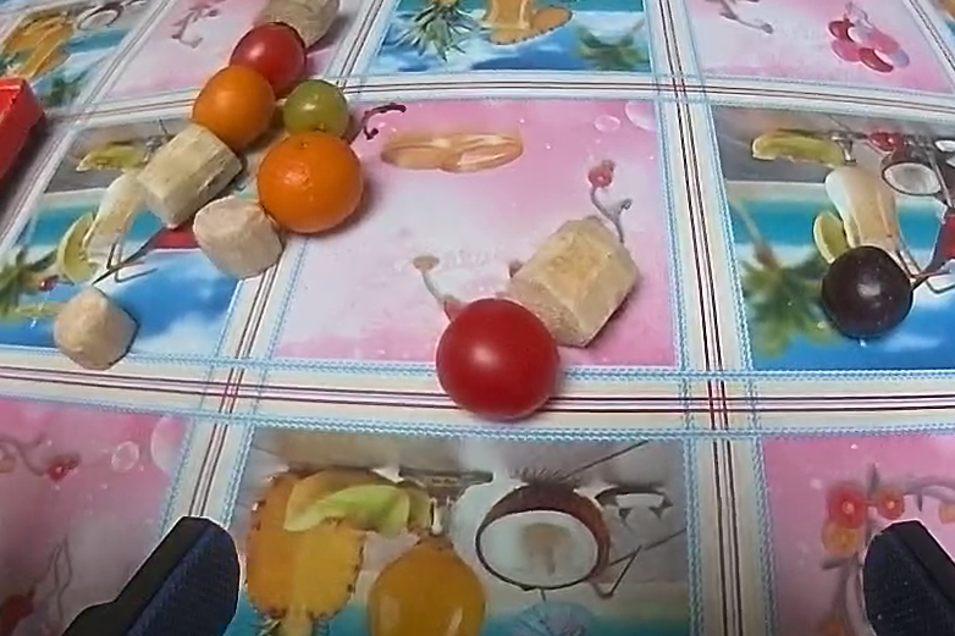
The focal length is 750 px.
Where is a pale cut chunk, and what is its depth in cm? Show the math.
Position in the image: (581, 278)
Edges: (539, 244), (615, 313)
Size in pixels = √((615 - 539)² + (313 - 244)²) = 103 px
True size ≈ 2.8 cm
Distance = focal length × true size / size in pixels = 750 × 2.8 / 103 = 20.4 cm
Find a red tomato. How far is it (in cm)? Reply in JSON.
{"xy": [496, 359], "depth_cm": 18.7}
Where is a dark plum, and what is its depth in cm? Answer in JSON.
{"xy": [867, 293], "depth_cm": 20.4}
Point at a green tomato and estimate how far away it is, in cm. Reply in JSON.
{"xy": [314, 106], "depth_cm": 26.1}
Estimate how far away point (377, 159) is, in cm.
27.1
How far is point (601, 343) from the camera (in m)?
0.22
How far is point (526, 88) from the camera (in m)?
0.29
